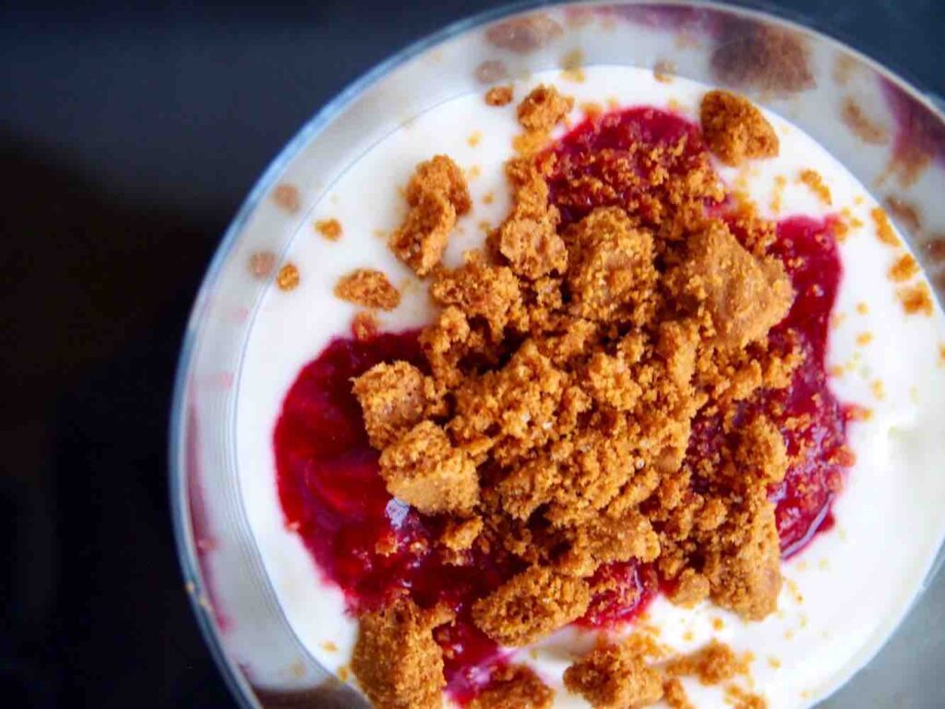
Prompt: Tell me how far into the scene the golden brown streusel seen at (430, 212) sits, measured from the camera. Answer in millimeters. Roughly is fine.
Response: It's about 145 mm away.

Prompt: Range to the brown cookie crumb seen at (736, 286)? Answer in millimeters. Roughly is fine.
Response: Close to 145 mm.

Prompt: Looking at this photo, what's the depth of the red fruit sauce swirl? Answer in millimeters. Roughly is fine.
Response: Around 148 mm.

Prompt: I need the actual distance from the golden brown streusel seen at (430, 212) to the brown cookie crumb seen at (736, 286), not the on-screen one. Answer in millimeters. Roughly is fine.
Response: Best guess: 30 mm.

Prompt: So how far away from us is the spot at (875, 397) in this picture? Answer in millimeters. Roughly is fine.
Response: It's roughly 156 mm from the lens.

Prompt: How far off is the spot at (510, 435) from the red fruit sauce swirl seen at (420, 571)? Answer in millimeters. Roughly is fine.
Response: They're about 17 mm apart.

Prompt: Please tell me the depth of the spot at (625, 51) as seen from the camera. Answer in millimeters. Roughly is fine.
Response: Roughly 151 mm.

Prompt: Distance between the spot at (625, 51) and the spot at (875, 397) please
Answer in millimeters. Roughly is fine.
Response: Around 43 mm.

